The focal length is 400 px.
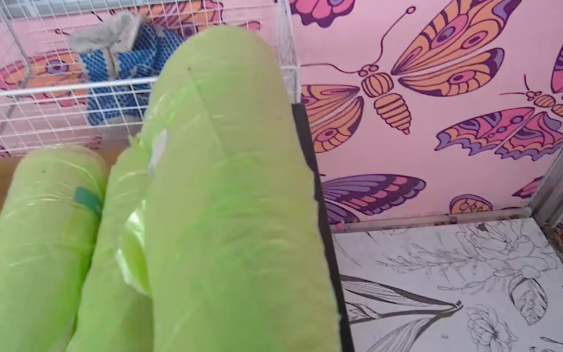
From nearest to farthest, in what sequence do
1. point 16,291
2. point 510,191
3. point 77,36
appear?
1. point 16,291
2. point 77,36
3. point 510,191

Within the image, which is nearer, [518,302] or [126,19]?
[126,19]

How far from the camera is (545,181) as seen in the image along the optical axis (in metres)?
0.666

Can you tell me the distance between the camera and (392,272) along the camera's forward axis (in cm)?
60.6

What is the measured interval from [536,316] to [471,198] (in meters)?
0.179

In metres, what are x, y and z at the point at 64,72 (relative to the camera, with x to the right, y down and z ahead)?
(-0.250, -0.111, 0.428)

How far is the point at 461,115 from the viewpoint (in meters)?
0.561

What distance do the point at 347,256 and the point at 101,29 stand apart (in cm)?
45.0

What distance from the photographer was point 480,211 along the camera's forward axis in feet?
2.283

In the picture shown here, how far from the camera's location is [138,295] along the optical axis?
146 mm

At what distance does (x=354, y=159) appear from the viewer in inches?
23.27

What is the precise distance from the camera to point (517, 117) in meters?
0.574

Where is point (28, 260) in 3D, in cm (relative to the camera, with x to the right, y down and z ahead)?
(-11.0, 3.4, 16.4)

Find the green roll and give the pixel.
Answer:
(235,269)

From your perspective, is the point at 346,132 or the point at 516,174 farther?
the point at 516,174

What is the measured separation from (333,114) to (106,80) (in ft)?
0.956

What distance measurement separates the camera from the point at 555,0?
0.459m

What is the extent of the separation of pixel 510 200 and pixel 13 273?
28.25 inches
